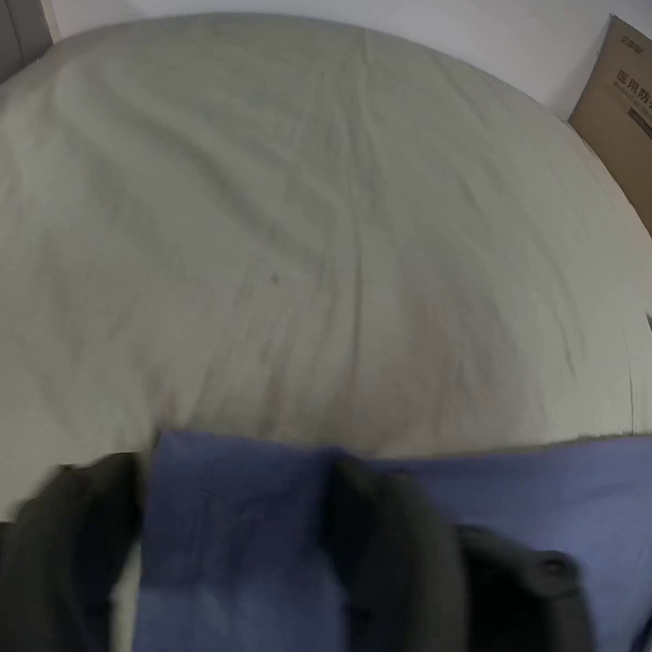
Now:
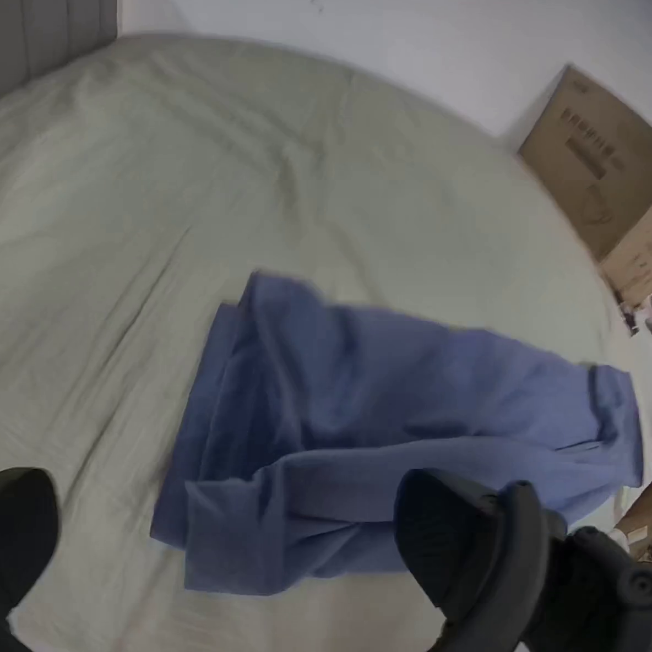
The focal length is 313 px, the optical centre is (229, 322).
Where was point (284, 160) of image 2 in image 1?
[256, 338]
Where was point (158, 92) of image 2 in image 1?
[33, 147]
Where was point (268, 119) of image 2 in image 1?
[226, 166]
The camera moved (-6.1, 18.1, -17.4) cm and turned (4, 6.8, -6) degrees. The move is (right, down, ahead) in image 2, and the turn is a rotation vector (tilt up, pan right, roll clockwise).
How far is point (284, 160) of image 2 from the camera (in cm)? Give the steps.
Match in image 1: (256, 338)
Lens distortion: too large to triangulate
Depth by eye ≈ 29.1 cm
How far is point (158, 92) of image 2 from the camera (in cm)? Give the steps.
Match in image 1: (33, 147)
Lens distortion: too large to triangulate
Depth by eye ≈ 35.4 cm
